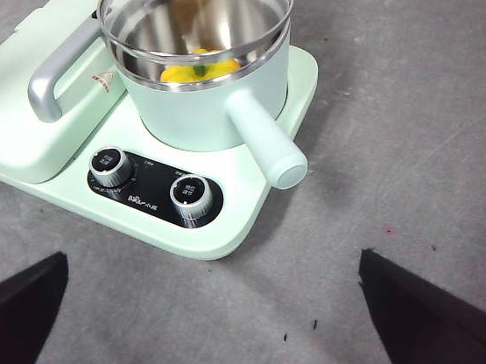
From where the picture was taken, the pumpkin at (200, 71) is about 298 millimeters away.
Measured at the fingertips, my distance to the steamer at (206, 114) is 210 millimeters.
In the wrist camera image, the vertical offset of the pumpkin at (200, 71) from the gripper's pointing line is 34 millimeters up.
With respect to the gripper tips, the lateral displacement of the pumpkin at (200, 71) is 10 millimeters left.
